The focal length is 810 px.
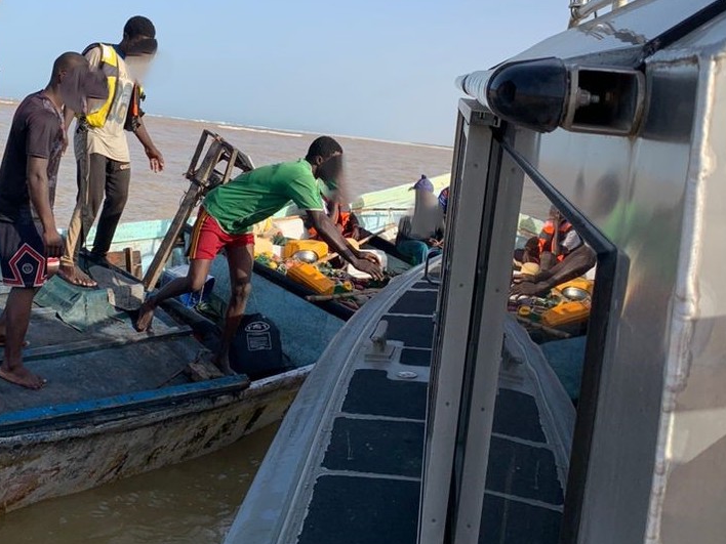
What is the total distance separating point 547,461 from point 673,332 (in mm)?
825

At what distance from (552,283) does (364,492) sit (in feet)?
4.74

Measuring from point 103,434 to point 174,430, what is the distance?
1.77 feet

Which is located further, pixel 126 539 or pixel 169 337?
pixel 169 337

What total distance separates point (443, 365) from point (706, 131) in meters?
1.34

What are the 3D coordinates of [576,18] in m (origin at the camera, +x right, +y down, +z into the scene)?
(0.65, -0.77, 2.49)

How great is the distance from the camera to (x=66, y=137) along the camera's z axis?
4.41 metres

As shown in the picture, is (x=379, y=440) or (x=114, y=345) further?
(x=114, y=345)

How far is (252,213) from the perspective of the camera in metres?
4.96

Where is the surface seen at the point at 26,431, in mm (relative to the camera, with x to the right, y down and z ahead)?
(-1620, 770, 3840)

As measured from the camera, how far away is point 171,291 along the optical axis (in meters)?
5.13

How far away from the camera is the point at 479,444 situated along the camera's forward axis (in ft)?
6.00

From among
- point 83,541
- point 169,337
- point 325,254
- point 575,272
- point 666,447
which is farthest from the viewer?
point 325,254

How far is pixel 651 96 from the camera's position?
2.37 feet

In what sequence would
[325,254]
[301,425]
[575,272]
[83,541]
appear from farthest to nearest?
[325,254], [83,541], [301,425], [575,272]

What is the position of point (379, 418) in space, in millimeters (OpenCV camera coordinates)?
(65, 567, 3140)

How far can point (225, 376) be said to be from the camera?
493 centimetres

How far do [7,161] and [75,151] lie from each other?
5.96 ft

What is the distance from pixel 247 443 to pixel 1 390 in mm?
1858

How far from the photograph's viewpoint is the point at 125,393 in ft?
14.8

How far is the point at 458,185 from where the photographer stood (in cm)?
234

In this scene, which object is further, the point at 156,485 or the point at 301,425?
the point at 156,485

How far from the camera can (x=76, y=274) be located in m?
5.40
